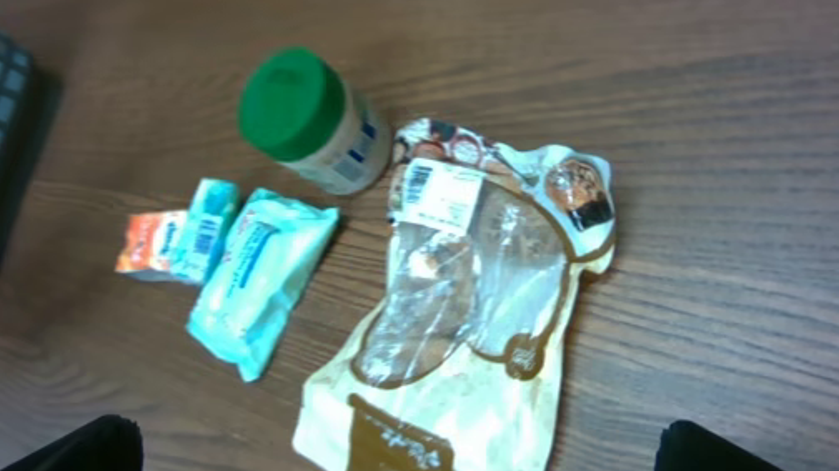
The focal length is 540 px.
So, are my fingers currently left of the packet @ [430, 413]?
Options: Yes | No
Yes
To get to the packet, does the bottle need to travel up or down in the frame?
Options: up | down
down
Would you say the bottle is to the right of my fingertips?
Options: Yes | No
No
